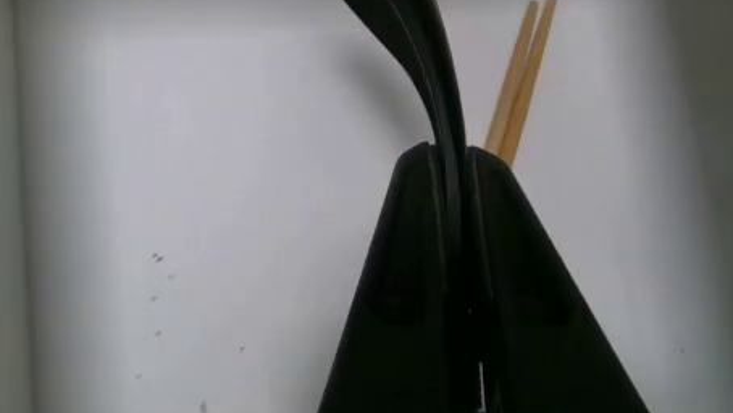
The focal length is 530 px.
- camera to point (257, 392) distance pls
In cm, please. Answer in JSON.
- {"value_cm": 21.4}
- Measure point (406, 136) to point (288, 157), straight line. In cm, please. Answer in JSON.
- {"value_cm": 5.0}
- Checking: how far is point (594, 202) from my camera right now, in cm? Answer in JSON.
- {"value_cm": 21.5}
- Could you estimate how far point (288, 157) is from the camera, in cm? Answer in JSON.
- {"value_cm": 22.4}
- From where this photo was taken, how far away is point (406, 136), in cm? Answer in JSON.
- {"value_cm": 21.8}
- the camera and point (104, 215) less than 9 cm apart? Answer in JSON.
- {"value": false}
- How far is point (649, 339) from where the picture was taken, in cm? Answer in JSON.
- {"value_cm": 21.0}
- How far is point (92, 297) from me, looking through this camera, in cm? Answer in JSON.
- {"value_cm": 21.4}
